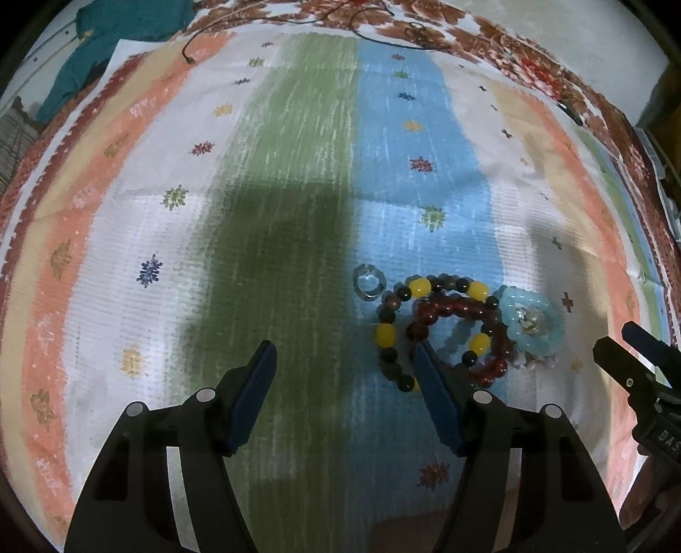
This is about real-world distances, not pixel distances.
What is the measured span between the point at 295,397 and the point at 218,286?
3.06 inches

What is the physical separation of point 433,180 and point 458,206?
0.030m

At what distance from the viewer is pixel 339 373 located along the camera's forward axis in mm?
137

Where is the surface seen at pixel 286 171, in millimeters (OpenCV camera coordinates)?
(-44, -81, 180)

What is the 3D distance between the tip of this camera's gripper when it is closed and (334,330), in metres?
0.017

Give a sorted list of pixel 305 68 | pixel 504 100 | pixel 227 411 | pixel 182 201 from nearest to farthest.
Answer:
pixel 227 411, pixel 182 201, pixel 305 68, pixel 504 100

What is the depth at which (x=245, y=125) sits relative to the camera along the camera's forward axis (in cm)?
19.4

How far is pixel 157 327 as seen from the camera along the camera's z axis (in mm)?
127

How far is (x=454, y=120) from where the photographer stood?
9.32 inches

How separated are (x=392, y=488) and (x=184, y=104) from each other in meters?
0.387

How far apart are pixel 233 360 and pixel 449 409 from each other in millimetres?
110

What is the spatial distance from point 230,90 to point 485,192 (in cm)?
28.5

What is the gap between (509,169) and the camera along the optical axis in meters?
0.219

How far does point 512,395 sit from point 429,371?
107 mm

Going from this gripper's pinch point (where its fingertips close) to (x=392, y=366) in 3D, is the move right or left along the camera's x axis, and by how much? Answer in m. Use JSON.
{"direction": "right", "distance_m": 0.027}

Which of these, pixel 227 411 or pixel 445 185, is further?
pixel 445 185

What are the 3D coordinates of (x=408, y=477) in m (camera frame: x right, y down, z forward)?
(0.038, 0.118, 0.120)

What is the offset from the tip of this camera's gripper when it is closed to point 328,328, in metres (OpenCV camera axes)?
(-0.009, -0.008, 0.015)

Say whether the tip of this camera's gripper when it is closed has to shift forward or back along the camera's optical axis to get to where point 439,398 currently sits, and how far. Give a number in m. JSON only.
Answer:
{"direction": "back", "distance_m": 0.046}

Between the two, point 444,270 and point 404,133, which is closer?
point 444,270

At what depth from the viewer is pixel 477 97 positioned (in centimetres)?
27.4

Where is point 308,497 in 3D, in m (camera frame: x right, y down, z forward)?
(-0.020, 0.120, 0.107)

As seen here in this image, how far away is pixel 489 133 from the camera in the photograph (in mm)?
240

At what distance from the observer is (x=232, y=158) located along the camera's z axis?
17.8cm

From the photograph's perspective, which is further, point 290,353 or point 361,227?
point 361,227

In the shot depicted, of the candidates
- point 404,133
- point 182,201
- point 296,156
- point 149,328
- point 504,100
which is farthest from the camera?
point 504,100

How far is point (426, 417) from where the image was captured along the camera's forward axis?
0.444ft
